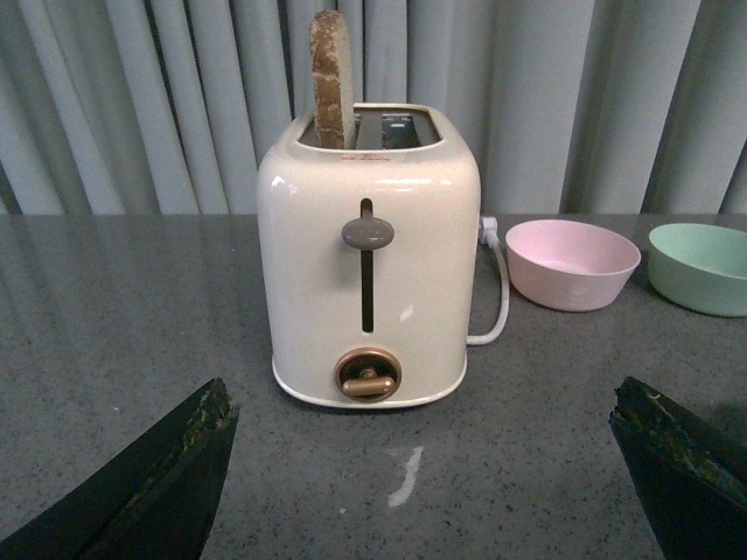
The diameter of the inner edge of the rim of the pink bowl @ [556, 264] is 11 cm.
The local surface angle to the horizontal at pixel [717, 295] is 75 degrees.
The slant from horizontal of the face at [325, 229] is 82 degrees.
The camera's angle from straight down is 61 degrees.
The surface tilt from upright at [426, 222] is 8 degrees.
